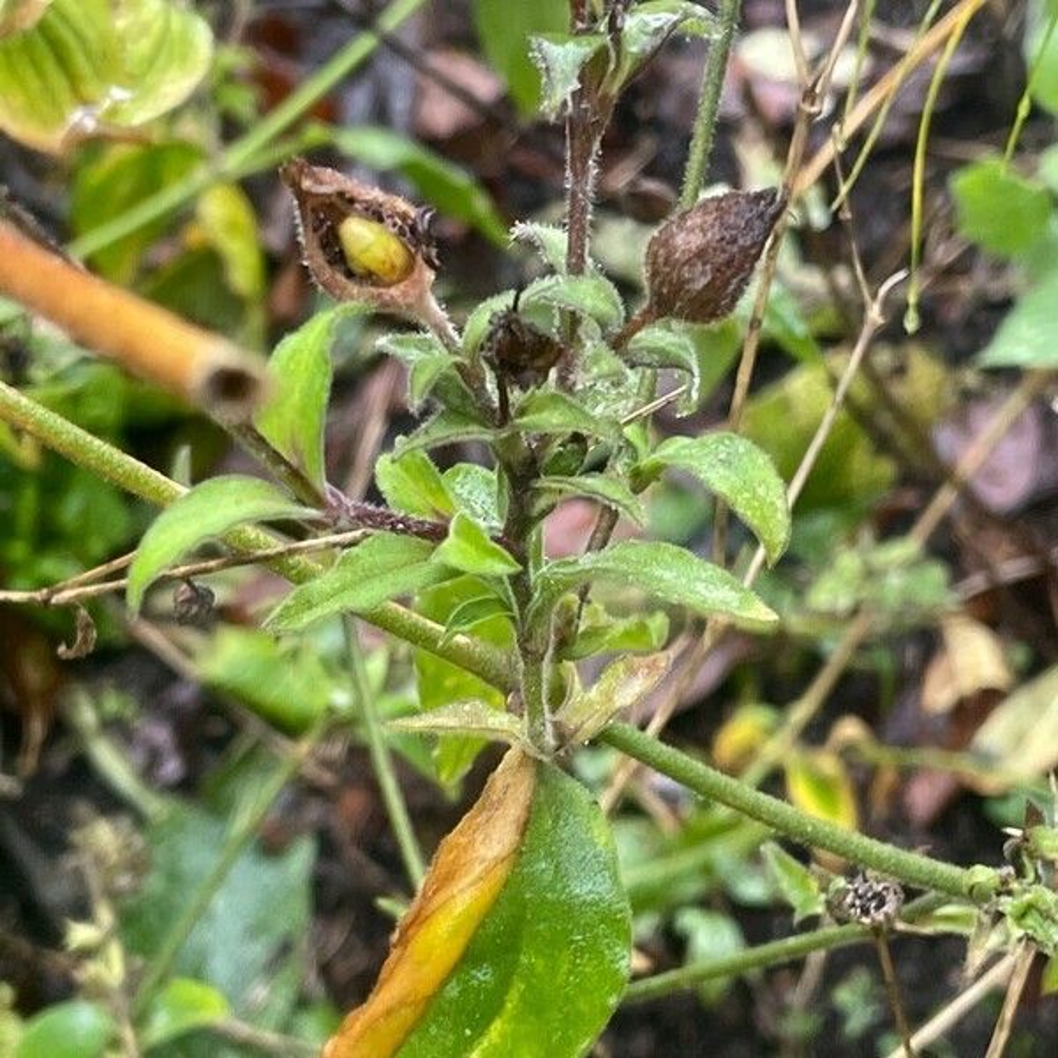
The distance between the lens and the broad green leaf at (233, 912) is 14 inches.
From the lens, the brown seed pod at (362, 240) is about 7 inches away.
